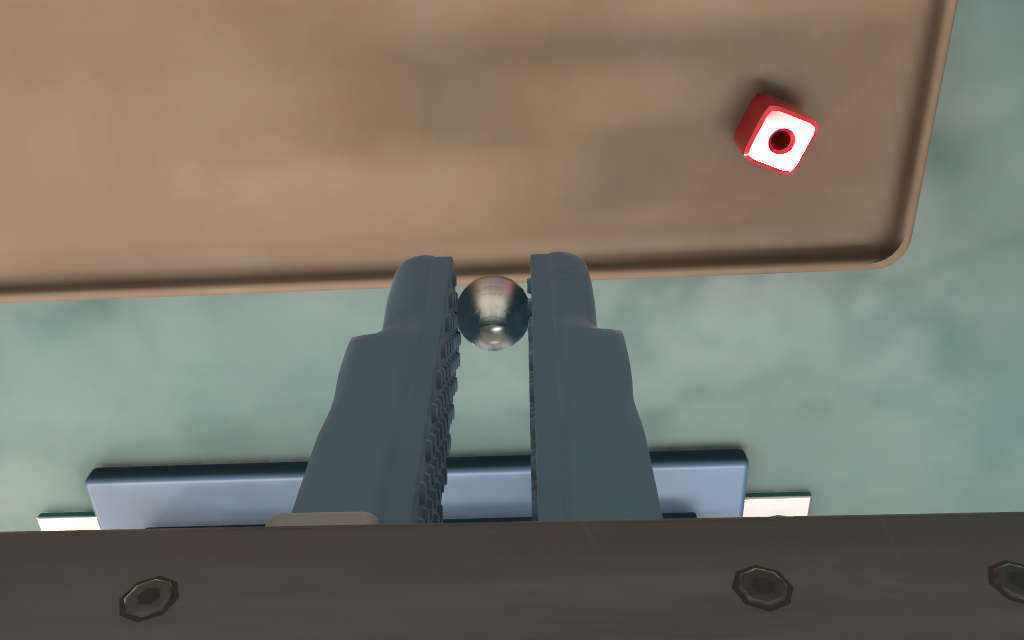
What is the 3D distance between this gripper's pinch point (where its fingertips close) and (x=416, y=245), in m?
0.065

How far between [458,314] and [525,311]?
0.041ft

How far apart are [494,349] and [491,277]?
0.013 m

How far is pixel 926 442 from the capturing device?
25.8 cm

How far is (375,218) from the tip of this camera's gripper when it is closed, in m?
0.068

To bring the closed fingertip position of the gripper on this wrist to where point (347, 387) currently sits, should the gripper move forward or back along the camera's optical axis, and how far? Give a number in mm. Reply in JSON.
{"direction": "back", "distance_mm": 44}

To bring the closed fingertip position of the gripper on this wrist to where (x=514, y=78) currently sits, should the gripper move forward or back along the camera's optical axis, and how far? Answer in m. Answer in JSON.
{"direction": "forward", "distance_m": 0.038}

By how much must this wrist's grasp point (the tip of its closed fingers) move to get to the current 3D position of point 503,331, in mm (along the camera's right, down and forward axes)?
(2, 6, -10)

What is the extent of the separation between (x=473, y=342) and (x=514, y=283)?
0.044 feet

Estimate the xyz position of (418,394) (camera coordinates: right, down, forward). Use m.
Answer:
(-0.013, 0.010, 0.119)

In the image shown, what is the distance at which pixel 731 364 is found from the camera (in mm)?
245

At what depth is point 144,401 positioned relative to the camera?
9.91 inches

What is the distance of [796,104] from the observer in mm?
205

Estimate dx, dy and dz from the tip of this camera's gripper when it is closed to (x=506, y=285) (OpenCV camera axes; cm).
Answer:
(0.2, -0.3, -0.8)

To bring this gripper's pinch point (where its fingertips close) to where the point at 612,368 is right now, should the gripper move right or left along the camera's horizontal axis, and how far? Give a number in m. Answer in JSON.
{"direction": "right", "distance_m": 0.018}

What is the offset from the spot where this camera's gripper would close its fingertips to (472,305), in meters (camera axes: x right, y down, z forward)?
(-0.004, 0.001, -0.009)

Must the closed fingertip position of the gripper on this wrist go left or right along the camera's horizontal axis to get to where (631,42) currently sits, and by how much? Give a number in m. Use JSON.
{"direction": "right", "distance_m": 0.031}

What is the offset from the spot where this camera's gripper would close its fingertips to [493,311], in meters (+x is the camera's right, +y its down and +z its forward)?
(0.000, 0.002, -0.011)

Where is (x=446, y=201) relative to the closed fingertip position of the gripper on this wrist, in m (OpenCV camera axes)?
(-0.013, -0.026, 0.053)

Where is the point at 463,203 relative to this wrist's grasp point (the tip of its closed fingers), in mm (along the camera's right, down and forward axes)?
(-9, -26, 53)
